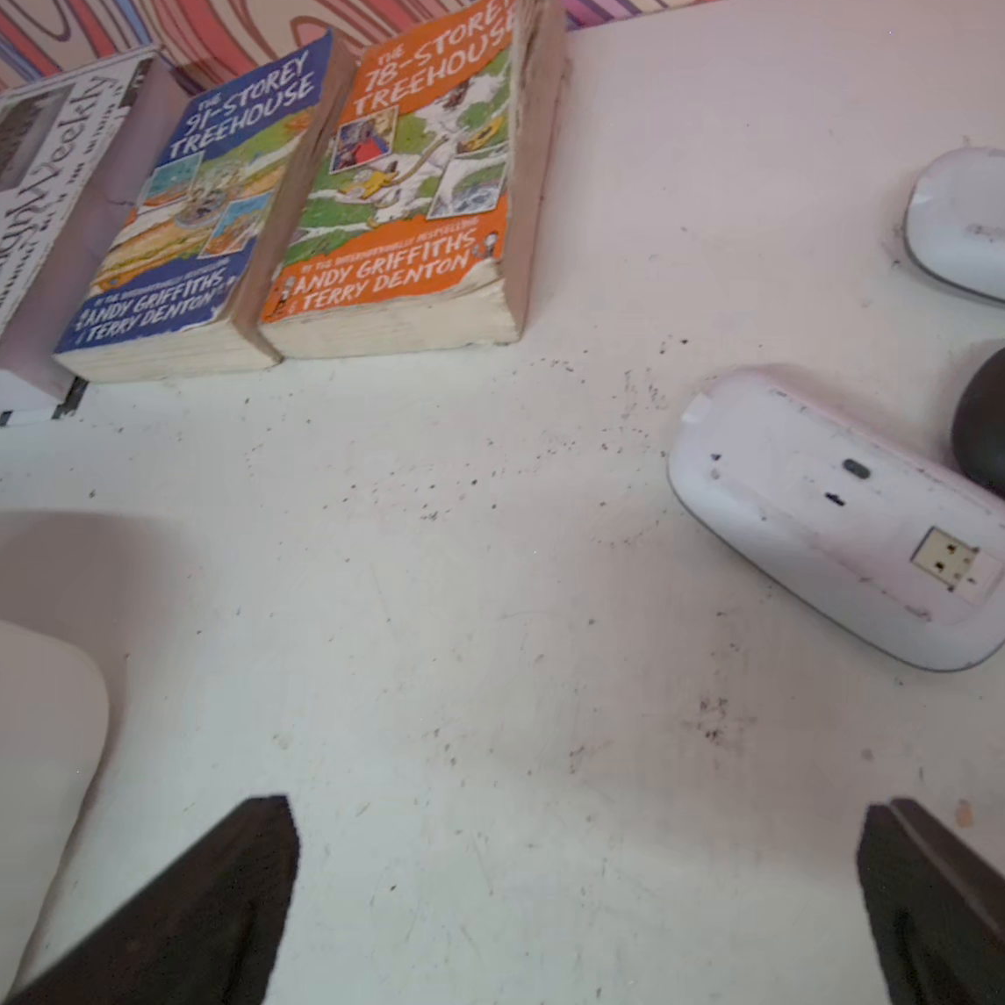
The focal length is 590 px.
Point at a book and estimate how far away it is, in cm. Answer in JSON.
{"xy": [169, 314], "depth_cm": 29.2}
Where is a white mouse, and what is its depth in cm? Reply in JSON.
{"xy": [877, 534], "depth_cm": 17.5}
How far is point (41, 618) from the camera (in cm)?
27.6
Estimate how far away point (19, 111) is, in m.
0.412
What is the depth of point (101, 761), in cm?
23.6
